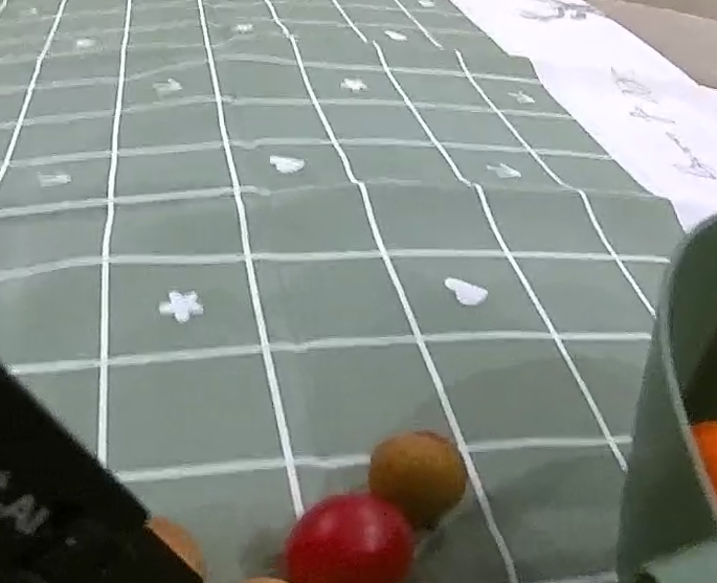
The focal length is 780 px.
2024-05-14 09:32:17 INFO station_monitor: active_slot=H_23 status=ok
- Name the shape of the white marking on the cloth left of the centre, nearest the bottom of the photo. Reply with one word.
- Flower
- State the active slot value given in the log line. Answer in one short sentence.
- The active slot is H_23.
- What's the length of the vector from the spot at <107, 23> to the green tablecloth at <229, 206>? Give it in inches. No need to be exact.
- Around 11 inches.
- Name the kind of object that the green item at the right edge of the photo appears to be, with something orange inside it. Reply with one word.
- Container
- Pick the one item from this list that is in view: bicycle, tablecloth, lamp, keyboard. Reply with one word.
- Tablecloth
